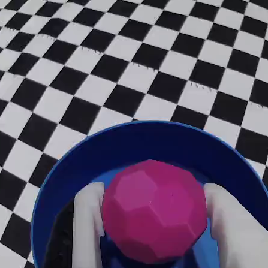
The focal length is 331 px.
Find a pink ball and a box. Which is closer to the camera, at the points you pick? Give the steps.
Pink ball: at (154, 210), depth ~ 9.8 cm
Box: at (137, 138), depth ~ 15.3 cm
Depths: 9.8 < 15.3
Closer: pink ball
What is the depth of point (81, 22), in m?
0.224
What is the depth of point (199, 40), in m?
0.222
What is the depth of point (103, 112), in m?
0.189
